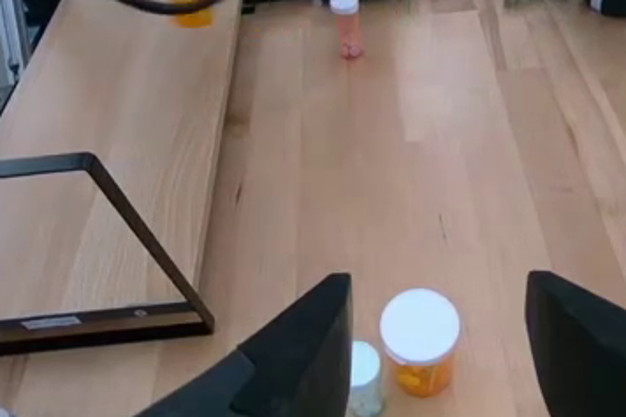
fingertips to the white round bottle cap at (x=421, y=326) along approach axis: 18.2 cm
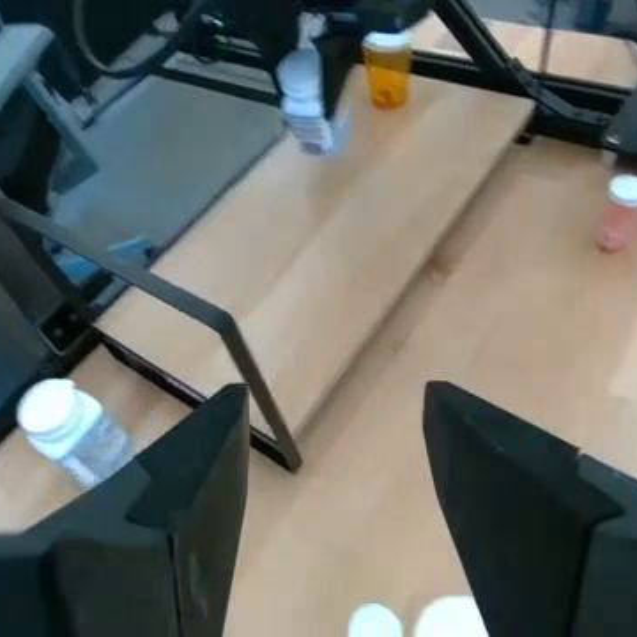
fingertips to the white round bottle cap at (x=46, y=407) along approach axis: 23.7 cm
